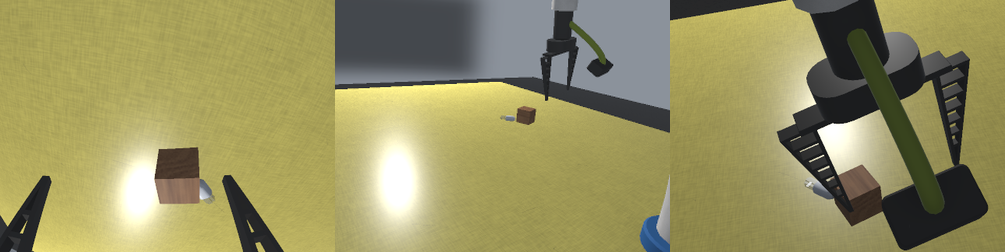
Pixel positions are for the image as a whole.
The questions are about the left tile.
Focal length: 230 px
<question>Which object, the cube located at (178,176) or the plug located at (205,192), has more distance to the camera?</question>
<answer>I'd go with the plug.</answer>
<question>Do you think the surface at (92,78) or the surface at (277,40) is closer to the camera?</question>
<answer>The surface at (277,40) is the nearer one.</answer>
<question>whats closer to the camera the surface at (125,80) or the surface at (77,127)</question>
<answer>Going with the surface at (125,80).</answer>
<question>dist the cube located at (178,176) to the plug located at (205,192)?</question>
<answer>My estimate is 6.9 centimetres.</answer>
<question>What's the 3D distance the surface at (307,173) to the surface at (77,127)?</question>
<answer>My estimate is 28.2 centimetres.</answer>
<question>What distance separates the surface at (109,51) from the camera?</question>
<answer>It's 17.3 centimetres away.</answer>
